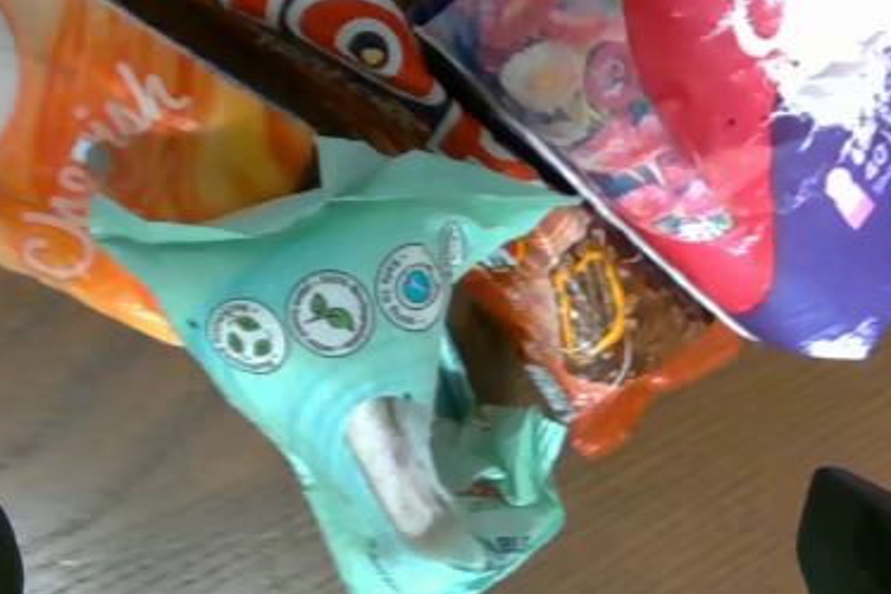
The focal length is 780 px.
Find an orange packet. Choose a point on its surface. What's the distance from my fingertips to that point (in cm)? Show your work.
Where the fingertips would meet: at (386, 555), depth ≈ 9.5 cm
Orange packet: at (10, 72), depth ≈ 13.1 cm
Ahead = object depth − fingertip depth = 13.1 − 9.5 = 3.6 cm
Right of the fingertips ≈ -6.4 cm
Down from the fingertips ≈ -6.9 cm
Distance = √(ahead² + right² + down²) = √(3.6² + (-6.4)² + (-6.9)²) = 10.1 cm
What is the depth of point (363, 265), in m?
0.129
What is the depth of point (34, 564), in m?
0.171
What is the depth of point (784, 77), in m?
0.140
